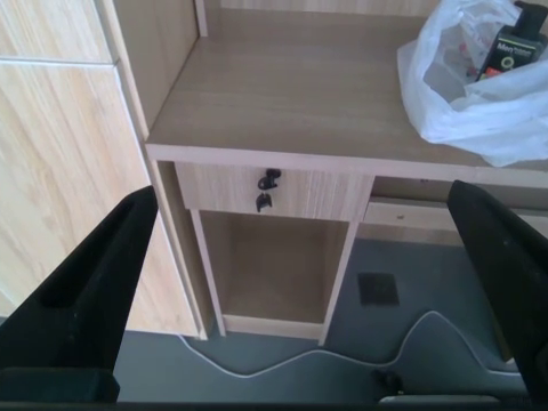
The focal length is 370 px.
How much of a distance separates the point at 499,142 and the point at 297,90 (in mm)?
290

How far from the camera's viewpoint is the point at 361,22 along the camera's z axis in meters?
0.759

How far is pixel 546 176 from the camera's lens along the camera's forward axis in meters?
0.483

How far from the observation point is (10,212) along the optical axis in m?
0.641

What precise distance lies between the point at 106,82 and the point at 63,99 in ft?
0.229

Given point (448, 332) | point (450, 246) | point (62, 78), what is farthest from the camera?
point (450, 246)

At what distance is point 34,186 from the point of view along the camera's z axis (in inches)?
22.90

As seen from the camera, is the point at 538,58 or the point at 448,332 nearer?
the point at 538,58

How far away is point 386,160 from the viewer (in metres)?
0.488

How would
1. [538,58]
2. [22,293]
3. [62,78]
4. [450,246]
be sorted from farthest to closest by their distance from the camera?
[450,246], [22,293], [538,58], [62,78]

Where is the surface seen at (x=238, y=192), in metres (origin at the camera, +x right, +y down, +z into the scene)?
(-0.054, -0.018, 0.566)

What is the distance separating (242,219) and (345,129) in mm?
643

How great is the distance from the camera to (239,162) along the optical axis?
0.506m

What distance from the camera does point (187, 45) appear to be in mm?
644

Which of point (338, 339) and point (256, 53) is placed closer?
point (256, 53)

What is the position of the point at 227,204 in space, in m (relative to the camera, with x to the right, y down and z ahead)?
(-0.073, 0.001, 0.591)

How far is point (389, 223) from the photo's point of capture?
1.950 feet

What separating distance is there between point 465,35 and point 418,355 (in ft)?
2.562

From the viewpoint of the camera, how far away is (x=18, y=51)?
41.7 cm

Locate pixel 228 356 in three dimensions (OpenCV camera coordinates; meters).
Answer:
(-0.121, 0.408, 0.993)

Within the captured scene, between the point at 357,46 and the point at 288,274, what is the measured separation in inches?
23.50

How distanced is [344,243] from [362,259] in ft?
1.740

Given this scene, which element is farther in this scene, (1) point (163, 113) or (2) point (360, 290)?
(2) point (360, 290)
